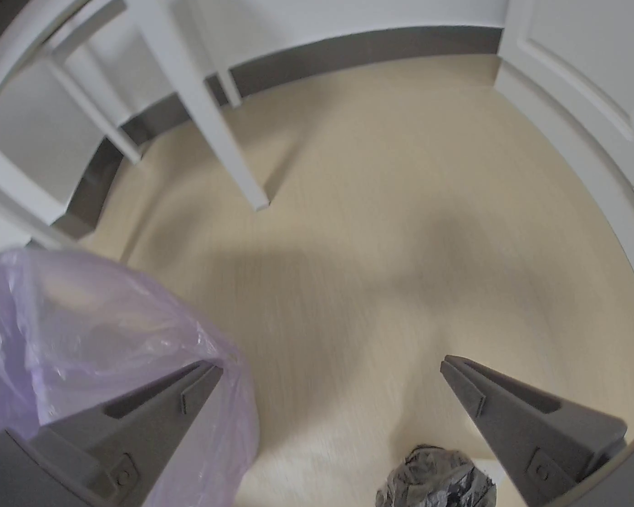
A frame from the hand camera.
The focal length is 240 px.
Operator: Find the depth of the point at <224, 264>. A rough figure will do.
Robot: 347mm
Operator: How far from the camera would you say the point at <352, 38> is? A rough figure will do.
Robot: 459mm
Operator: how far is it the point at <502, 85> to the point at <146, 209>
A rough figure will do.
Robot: 870mm
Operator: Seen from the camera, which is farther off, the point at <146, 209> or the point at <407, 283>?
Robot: the point at <146, 209>
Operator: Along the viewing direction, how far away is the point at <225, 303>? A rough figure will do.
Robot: 320mm
